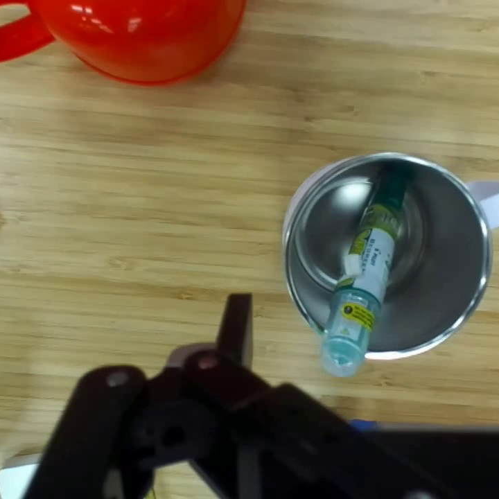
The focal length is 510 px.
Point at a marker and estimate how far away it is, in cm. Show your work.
Position in the image: (367, 259)
Endpoints: (343, 266), (387, 279)
Size in pixels = √((387 − 343)² + (279 − 266)²) = 46 px
Physical size ≈ 2.1 cm
Depth = focal length × physical size ÷ size in pixels = 510 × 2.1 ÷ 46 = 23.3 cm
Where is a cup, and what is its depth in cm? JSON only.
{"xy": [436, 291], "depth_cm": 24.9}
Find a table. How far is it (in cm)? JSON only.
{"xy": [97, 270], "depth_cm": 31.0}
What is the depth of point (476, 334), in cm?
31.8
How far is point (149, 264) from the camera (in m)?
0.31
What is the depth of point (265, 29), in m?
0.29
